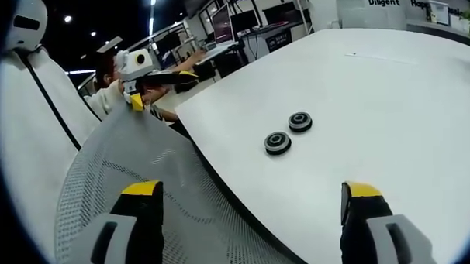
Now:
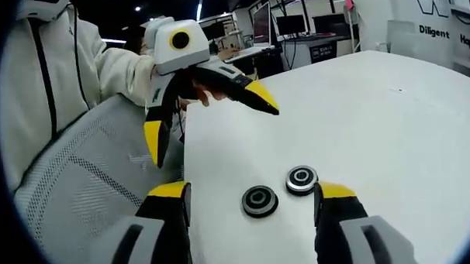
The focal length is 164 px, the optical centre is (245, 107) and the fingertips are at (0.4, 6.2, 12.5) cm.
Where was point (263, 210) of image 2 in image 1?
[282, 147]
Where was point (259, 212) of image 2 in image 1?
[279, 148]
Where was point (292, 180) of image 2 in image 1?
[292, 121]
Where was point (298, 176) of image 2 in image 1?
[296, 118]
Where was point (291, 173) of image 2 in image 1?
[291, 118]
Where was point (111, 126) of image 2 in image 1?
[125, 130]
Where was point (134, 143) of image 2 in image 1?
[147, 143]
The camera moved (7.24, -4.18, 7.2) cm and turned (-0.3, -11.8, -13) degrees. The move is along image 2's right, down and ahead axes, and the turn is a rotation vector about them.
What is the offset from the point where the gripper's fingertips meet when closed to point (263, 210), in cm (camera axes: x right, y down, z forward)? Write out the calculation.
In image 1: (282, 147)
Lens distortion: too large to triangulate
Depth ≈ 16.0 cm
Right of the camera ≈ 2.0 cm
Down from the camera ≈ 11.9 cm
From the fingertips = (right, down, depth) - fingertips = (2.0, 11.9, 16.0) - (0.4, 6.2, 12.5) = (1.6, 5.7, 3.5) cm
Is that point where the fingertips would close? no
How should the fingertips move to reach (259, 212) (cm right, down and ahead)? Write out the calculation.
In image 1: (279, 148)
Lens distortion: too large to triangulate
Depth ≈ 15.9 cm
Right of the camera ≈ 1.6 cm
Down from the camera ≈ 12.0 cm
From the fingertips = (right, down, depth) - fingertips = (1.6, 12.0, 15.9) - (0.4, 6.2, 12.5) = (1.2, 5.8, 3.4) cm
Is that point where the fingertips would close? no
